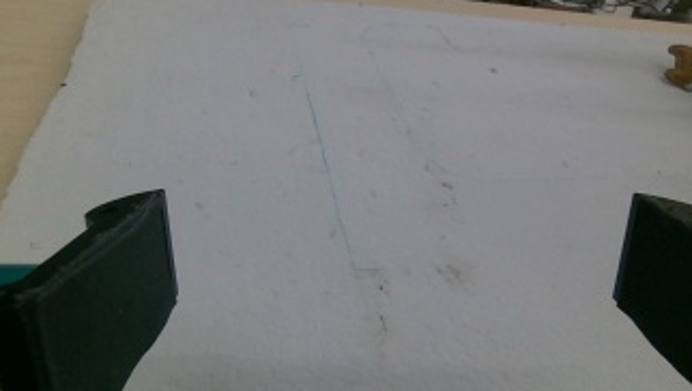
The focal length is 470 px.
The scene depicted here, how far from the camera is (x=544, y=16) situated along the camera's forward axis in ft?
1.505

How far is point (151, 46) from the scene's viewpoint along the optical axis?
0.939ft

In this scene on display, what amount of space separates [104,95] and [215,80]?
0.060 m

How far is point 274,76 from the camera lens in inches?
11.24

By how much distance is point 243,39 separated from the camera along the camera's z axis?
30.9 cm

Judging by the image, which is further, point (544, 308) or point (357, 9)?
point (357, 9)

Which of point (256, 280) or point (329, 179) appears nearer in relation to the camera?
point (256, 280)

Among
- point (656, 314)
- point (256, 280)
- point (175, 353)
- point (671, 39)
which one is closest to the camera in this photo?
point (656, 314)

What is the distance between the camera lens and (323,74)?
0.296 meters

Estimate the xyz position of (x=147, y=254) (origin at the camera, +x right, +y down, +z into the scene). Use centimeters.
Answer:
(-3.5, 1.0, 8.1)

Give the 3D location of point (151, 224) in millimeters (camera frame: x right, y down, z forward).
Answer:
(-35, 5, 84)

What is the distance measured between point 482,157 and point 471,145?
1.2 centimetres

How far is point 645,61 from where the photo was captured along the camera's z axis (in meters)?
0.406

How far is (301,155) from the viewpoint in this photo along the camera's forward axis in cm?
23.8

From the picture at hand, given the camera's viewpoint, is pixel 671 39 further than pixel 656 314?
Yes

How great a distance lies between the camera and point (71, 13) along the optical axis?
0.333m

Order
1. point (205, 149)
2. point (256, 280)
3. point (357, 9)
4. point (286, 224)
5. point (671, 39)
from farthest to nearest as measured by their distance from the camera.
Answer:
point (671, 39)
point (357, 9)
point (205, 149)
point (286, 224)
point (256, 280)

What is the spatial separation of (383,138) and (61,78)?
0.198m

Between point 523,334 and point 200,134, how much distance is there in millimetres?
176

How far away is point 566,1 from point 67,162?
1.268 metres

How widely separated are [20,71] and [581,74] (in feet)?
1.286

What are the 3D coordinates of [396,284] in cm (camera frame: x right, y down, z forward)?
(2.1, 3.7, 19.3)

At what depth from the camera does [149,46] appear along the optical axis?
0.286 meters
